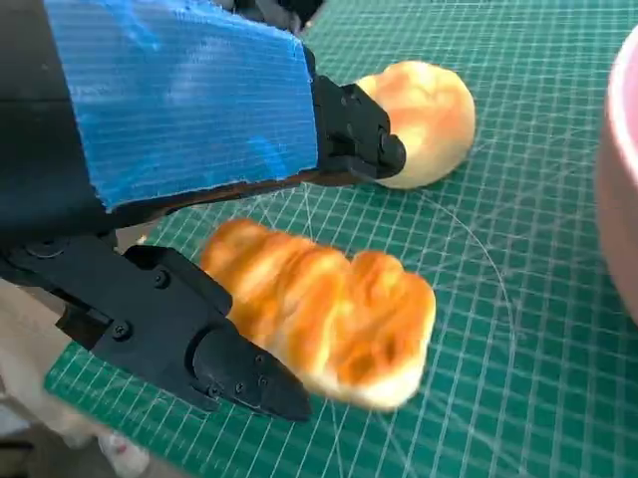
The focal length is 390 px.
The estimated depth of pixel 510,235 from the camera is 19.5 cm.
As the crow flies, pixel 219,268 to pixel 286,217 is 7.2 cm.
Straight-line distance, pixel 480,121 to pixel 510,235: 8.8 cm.
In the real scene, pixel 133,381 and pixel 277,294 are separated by 9.5 cm, point to point.
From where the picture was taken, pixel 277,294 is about 15.3 cm away.
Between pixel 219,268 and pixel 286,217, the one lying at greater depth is pixel 286,217.
